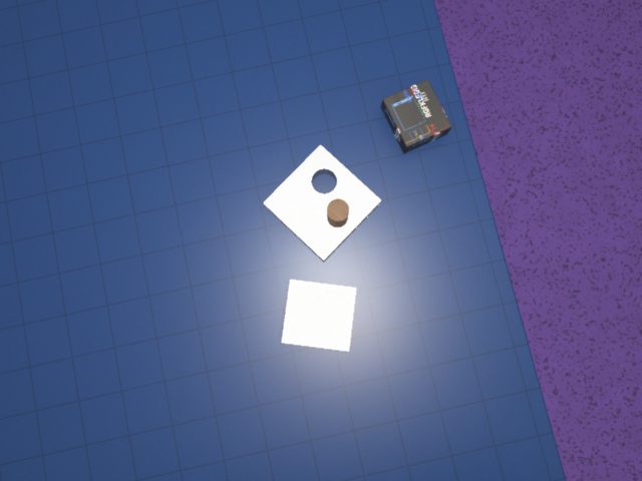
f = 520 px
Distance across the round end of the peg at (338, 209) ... 2.5 cm
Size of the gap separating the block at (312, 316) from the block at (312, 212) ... 2.8 cm
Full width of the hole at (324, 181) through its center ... 3.1 cm
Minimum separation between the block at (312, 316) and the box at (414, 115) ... 17.5 cm
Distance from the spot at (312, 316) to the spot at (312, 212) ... 12.8 cm
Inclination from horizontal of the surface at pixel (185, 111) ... 0 deg
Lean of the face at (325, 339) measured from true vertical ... 90 deg
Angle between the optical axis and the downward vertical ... 8 deg
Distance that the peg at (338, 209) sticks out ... 4.6 cm
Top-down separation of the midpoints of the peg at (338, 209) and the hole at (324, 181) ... 4.5 cm
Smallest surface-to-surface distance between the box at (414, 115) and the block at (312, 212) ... 6.5 cm
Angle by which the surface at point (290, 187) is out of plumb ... 90 deg
